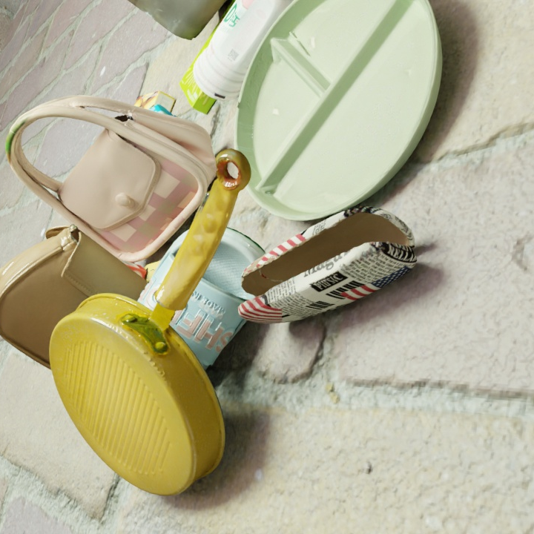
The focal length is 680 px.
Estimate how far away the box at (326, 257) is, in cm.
53.7
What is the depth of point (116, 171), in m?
0.77
